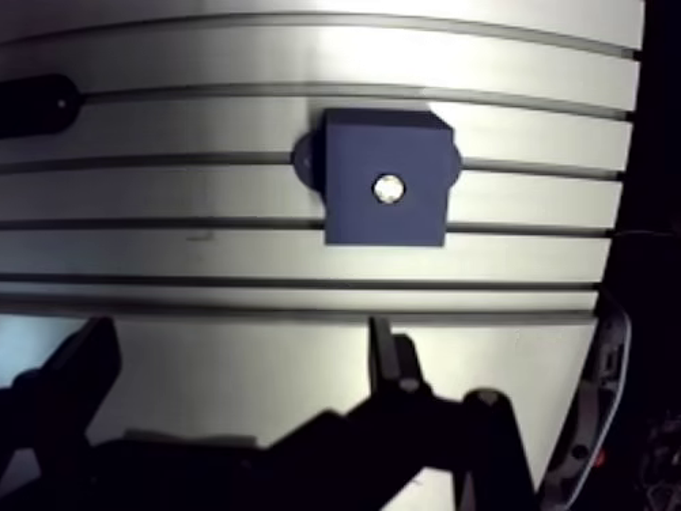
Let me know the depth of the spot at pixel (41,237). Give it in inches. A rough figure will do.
15

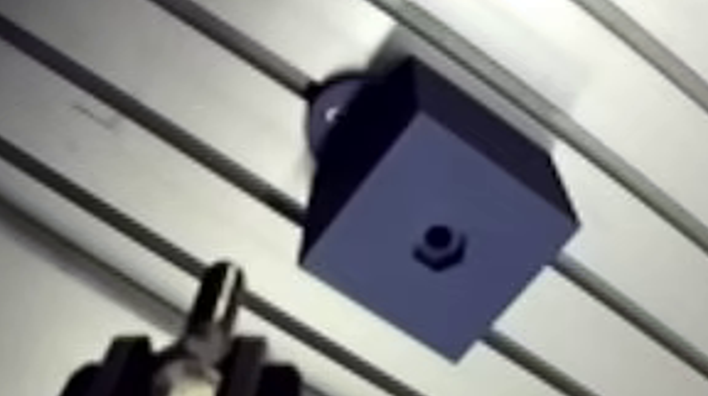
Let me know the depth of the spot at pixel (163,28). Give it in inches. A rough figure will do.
15

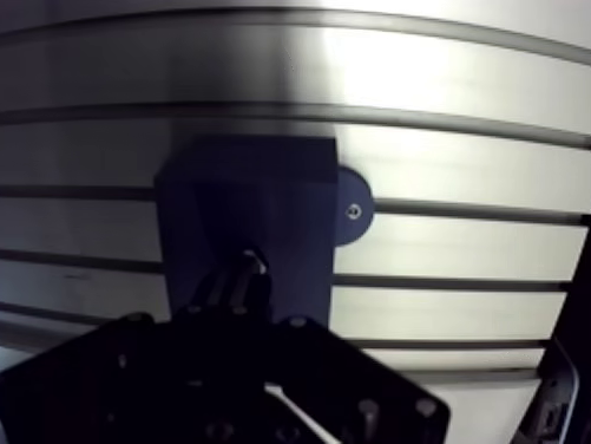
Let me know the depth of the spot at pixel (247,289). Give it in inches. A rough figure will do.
6

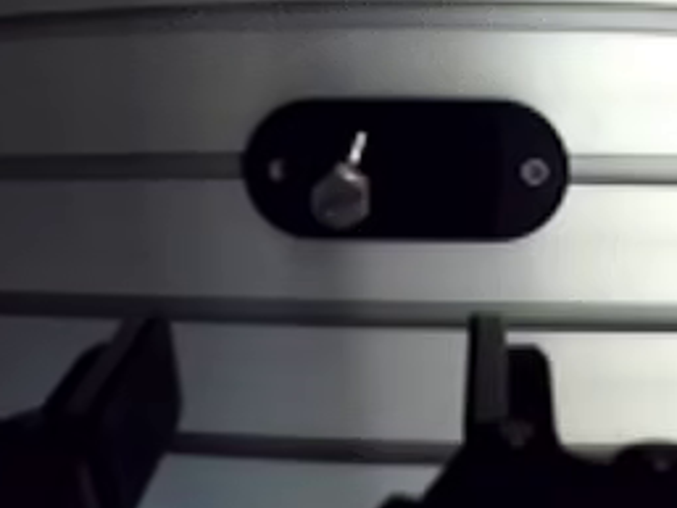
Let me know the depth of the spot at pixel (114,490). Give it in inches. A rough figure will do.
6

